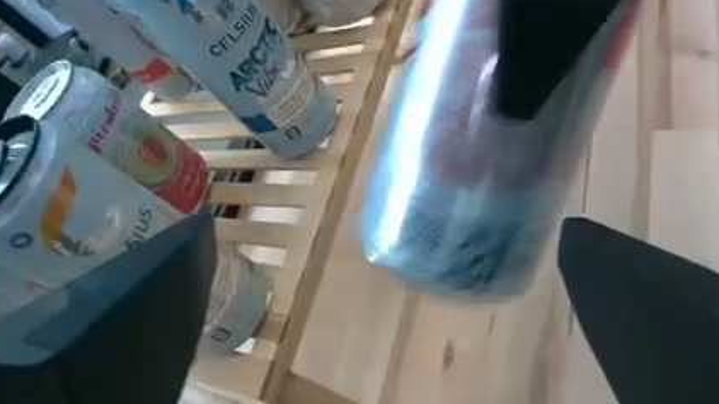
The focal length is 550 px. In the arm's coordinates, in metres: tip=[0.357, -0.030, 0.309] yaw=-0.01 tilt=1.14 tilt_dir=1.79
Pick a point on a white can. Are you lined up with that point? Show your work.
White can: pixel (70, 98)
Going straight down, the gripper lands: below the picture
Offset right in the picture ≈ -0.194 m
Offset up in the picture ≈ 0.166 m
Picture right, in the arm's axes = (cos(yaw), sin(yaw)) = (cos(-0.01), sin(-0.01)) = (1.000, -0.010)
Picture up, in the arm's axes = (-sin(yaw), cos(yaw)) = (0.010, 1.000)
Move = offset right × picture right + offset up × picture up = -0.194 × (1.000, -0.010) + 0.166 × (0.010, 1.000) = (-0.192, 0.168) m
Goal = tip + move = (0.357, -0.030) + (-0.192, 0.168) = (0.165, 0.138) m
Length of the move = √((-0.192)² + 0.168²) = 0.255 m
Lined up (within 0.02 m)? 0.255 ≥ 0.02, so no
